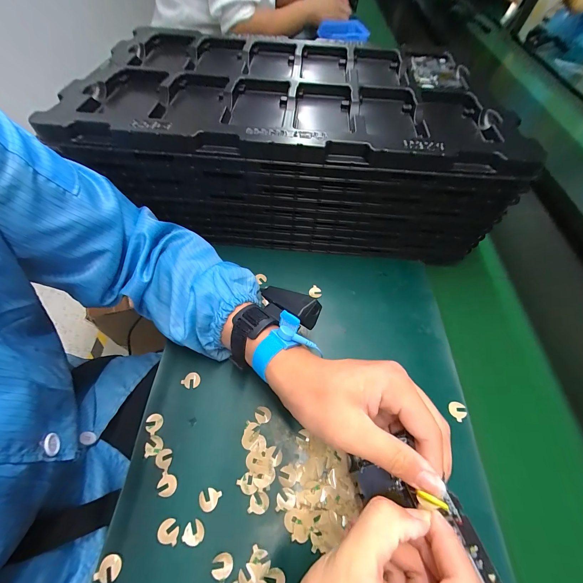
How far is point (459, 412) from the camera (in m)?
0.298
